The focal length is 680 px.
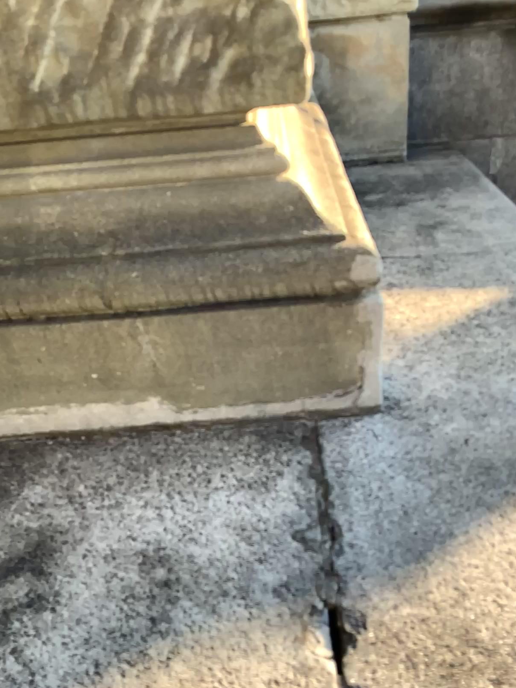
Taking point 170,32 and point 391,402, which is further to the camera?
point 391,402

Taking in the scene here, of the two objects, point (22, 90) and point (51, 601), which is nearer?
point (51, 601)

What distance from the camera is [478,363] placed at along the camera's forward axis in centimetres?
143

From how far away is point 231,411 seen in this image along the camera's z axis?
4.27 feet

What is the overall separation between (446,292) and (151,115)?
3.07ft

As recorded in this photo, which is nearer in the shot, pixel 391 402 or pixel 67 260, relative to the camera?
pixel 67 260

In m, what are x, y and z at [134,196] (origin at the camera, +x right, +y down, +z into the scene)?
(-0.22, -0.27, 1.24)

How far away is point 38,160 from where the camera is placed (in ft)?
4.11

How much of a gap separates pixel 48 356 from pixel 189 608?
53cm

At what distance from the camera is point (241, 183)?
123 centimetres

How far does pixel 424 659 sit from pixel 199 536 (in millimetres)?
385

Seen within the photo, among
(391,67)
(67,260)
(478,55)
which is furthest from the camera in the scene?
(478,55)

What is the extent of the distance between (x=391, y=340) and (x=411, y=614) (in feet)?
2.44

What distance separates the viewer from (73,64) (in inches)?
43.4

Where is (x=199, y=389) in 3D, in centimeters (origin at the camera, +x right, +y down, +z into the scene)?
(-11, 9, 127)

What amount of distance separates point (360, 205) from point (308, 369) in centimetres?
127

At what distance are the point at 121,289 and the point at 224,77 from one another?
15.4 inches

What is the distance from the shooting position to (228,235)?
3.94 feet

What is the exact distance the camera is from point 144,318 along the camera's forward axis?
1.21m

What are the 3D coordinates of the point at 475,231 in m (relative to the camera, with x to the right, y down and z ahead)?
(0.67, -0.35, 2.09)

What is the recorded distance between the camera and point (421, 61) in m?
2.97

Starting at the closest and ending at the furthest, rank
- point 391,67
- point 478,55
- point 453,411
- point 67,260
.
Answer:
1. point 67,260
2. point 453,411
3. point 391,67
4. point 478,55

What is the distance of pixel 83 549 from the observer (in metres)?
1.07
